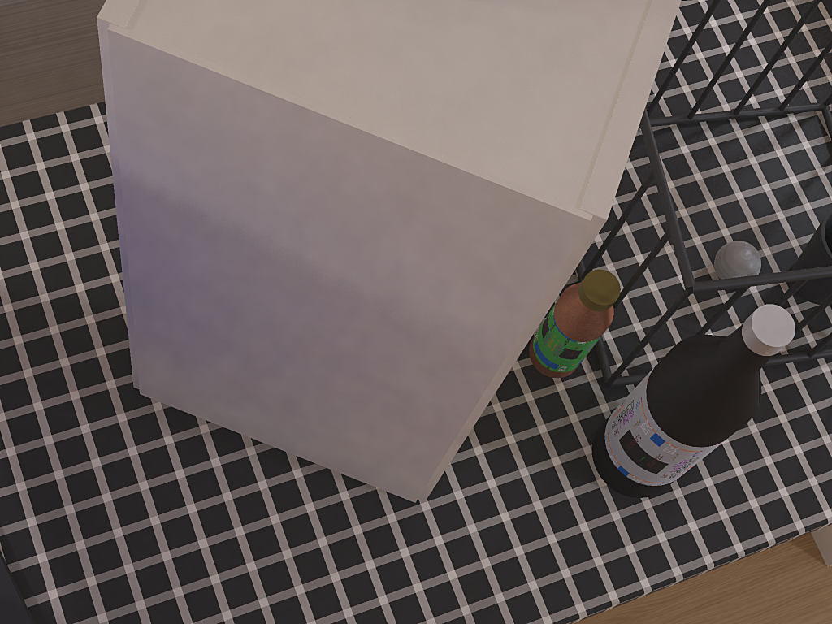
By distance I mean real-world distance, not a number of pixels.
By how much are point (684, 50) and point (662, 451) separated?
1.168 ft

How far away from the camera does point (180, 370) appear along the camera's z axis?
3.418 feet

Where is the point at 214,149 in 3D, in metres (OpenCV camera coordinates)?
(-0.104, -0.083, 0.712)

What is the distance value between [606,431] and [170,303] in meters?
0.40

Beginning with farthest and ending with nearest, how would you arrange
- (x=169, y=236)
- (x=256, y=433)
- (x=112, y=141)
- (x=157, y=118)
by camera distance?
(x=256, y=433), (x=169, y=236), (x=112, y=141), (x=157, y=118)

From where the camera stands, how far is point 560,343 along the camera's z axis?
1127mm

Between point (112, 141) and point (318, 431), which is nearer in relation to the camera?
point (112, 141)

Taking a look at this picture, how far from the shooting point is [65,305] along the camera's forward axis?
1.15m

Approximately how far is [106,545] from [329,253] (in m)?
0.42

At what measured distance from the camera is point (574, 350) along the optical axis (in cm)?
112.9

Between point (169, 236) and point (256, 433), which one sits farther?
point (256, 433)

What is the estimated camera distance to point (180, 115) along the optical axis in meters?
0.69

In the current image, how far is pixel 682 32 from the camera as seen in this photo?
1.35 meters

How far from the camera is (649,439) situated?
3.447 ft

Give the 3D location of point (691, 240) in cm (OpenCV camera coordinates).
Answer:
(25.2, -6.5, 126.4)

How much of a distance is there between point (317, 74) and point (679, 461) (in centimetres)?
52.8

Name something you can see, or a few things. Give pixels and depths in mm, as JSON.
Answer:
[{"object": "bottle", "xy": [574, 324], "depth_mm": 1093}]

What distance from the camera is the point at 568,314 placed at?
3.586ft
